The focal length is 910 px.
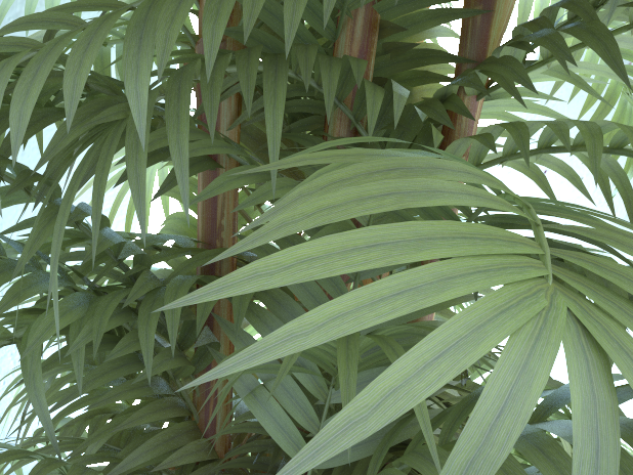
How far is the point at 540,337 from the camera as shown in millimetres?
207

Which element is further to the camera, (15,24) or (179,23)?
(15,24)

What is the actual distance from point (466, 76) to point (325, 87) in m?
0.10

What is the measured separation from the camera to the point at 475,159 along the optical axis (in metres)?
0.59

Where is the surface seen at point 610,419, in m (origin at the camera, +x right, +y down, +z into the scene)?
(0.06, 0.04, 0.20)

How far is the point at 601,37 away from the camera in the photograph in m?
0.48

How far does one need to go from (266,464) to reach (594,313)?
0.44 m

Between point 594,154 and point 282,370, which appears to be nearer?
point 282,370

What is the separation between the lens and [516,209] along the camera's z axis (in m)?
0.27

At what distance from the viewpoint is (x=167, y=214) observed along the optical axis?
3.29 ft

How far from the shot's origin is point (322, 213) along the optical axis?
237 millimetres

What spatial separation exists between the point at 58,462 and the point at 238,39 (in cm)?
29

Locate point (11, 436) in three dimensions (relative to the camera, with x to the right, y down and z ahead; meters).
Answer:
(-0.76, 0.50, 2.25)

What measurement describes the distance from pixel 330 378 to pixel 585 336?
0.38 meters

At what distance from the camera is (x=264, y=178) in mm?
518

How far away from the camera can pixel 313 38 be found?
0.60 metres

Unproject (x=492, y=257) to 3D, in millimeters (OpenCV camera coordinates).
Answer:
(45, 5, 232)

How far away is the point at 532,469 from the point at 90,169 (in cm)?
31

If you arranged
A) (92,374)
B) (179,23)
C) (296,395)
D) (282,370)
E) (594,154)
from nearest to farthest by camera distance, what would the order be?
(282,370)
(179,23)
(594,154)
(296,395)
(92,374)

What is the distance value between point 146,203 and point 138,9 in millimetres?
563

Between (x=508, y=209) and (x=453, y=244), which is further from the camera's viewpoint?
(x=508, y=209)

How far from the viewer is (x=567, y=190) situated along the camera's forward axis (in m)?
2.02

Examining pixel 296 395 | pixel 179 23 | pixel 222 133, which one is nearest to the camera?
pixel 179 23
